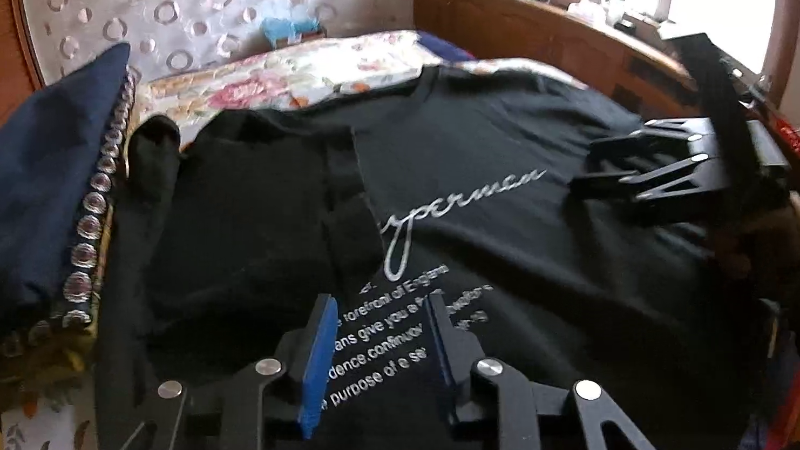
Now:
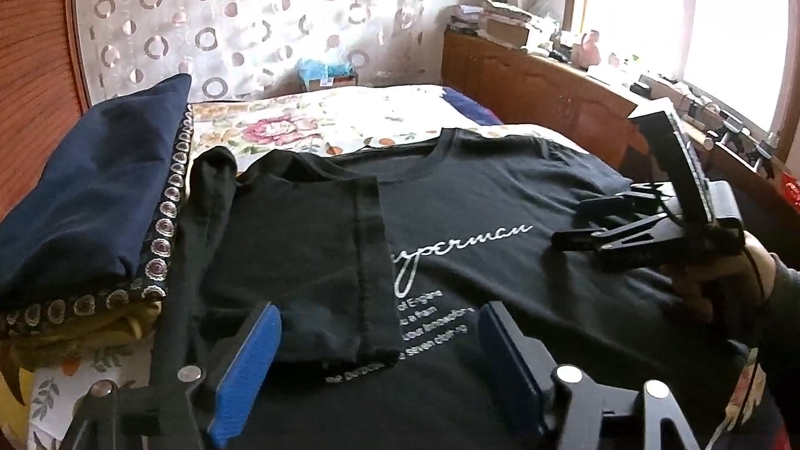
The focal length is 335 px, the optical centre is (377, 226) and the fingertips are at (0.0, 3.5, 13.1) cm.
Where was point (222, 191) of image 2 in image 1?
[162, 168]
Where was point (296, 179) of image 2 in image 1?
[251, 139]
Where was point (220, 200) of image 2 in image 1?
[160, 179]
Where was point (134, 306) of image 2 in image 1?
[62, 336]
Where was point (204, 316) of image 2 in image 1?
[149, 332]
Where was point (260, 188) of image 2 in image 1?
[209, 157]
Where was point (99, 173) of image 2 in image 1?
[25, 174]
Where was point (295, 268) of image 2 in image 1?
[255, 253]
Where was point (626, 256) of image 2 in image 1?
[665, 207]
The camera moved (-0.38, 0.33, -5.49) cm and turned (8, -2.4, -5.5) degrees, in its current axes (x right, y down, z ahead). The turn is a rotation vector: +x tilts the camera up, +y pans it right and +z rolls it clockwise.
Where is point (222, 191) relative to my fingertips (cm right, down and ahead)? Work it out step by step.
Same point in image 1: (162, 168)
Lens distortion: too large to triangulate
Estimated depth ≈ 24.6 cm
Right of the camera ≈ -12.4 cm
Down from the camera ≈ -2.8 cm
Offset = (right, down, depth) - fingertips = (-12.4, -2.8, 24.6) - (0.0, 3.5, 13.1) = (-12.4, -6.3, 11.5) cm
Would the fingertips close on that exact spot? no
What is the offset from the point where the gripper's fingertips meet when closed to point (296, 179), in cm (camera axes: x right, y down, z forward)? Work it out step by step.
Same point in image 1: (251, 139)
Lens distortion: too large to triangulate
Estimated depth ≈ 30.5 cm
Right of the camera ≈ -7.6 cm
Down from the camera ≈ -4.4 cm
Offset = (right, down, depth) - fingertips = (-7.6, -4.4, 30.5) - (0.0, 3.5, 13.1) = (-7.6, -7.9, 17.4) cm
Would the fingertips close on that exact spot? no
